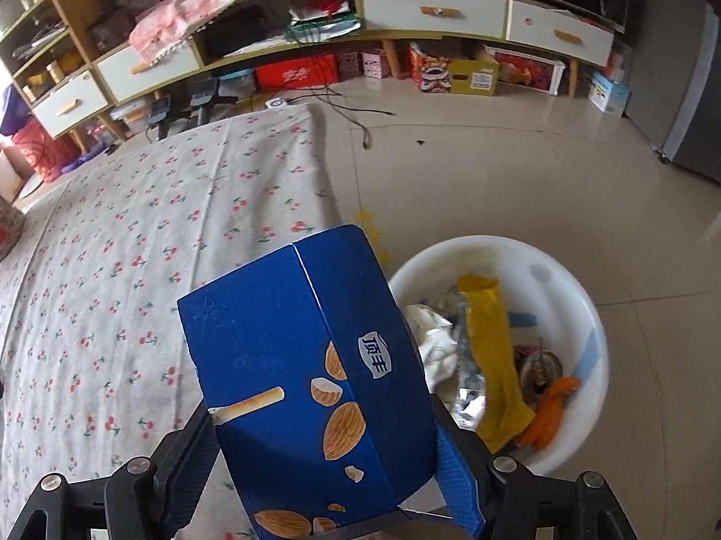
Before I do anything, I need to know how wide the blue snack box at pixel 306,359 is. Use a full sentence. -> Edge to edge, the blue snack box at pixel 306,359 spans 67 millimeters.
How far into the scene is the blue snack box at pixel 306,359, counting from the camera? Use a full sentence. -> Seen from the camera, the blue snack box at pixel 306,359 lies at a depth of 93 millimeters.
